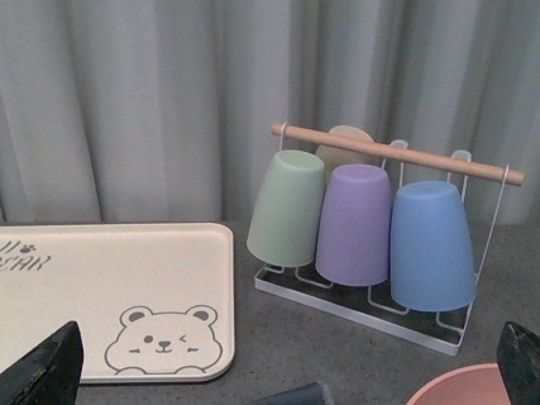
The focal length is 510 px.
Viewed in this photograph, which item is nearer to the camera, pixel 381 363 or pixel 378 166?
pixel 381 363

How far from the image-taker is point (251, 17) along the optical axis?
2.025 feet

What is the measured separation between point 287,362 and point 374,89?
36.7 centimetres

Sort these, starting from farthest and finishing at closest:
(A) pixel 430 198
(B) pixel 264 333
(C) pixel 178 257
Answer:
1. (C) pixel 178 257
2. (B) pixel 264 333
3. (A) pixel 430 198

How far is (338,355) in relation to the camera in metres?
0.50

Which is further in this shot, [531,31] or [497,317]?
[531,31]

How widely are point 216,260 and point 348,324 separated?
19.1 cm

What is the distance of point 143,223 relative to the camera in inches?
27.75

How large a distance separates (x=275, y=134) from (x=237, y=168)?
14.1cm

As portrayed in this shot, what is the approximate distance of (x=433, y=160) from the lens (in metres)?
0.50

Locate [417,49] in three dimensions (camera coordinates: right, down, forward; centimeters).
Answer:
(19.1, -19.8, 67.2)

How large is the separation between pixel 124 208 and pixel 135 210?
1.7cm

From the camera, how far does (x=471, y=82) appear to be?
0.67 meters

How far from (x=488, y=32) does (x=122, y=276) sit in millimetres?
549

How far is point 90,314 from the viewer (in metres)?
0.54

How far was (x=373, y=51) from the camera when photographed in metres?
0.64

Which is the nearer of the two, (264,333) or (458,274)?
(458,274)

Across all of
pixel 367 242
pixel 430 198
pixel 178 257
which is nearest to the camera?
pixel 430 198

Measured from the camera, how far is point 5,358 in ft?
1.57

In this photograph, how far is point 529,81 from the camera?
2.217ft

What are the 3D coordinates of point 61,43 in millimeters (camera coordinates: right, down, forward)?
(-248, -188, 588)

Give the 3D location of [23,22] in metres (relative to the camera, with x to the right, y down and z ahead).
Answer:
(-0.279, -0.204, 0.557)

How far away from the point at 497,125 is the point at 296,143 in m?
0.31
